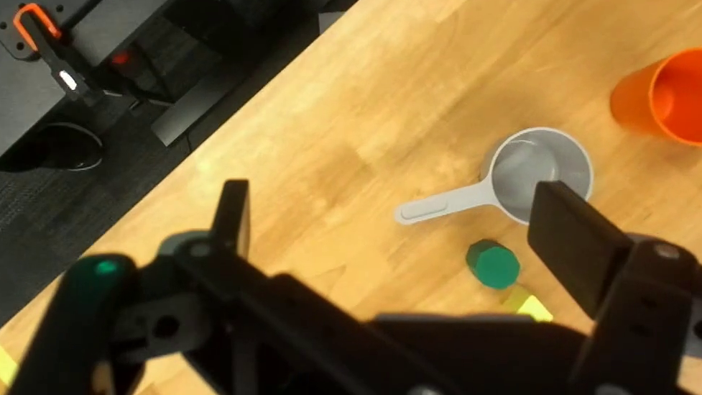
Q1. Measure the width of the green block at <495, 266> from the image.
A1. about 48 millimetres

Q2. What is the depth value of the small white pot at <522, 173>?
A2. about 509 millimetres

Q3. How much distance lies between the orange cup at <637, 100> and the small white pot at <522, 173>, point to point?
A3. about 115 millimetres

